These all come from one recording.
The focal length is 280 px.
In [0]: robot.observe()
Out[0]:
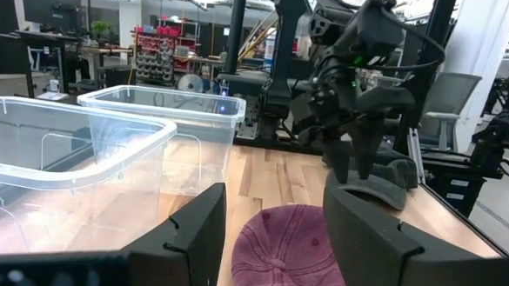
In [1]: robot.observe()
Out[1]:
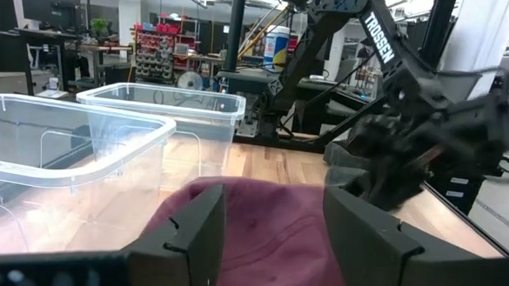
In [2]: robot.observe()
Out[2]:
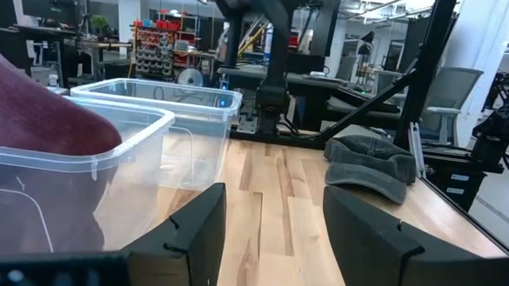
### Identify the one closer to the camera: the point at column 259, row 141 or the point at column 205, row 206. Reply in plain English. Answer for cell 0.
The point at column 205, row 206, by the look of it.

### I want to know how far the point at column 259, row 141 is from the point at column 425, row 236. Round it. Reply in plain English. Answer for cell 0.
Around 0.73 metres.

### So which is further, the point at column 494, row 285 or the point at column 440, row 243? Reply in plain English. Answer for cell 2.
My answer is the point at column 440, row 243.

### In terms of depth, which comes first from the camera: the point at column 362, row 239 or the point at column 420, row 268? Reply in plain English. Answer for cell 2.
The point at column 420, row 268 is nearer.

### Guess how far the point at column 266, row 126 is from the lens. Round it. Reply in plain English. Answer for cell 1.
Close to 0.78 metres.

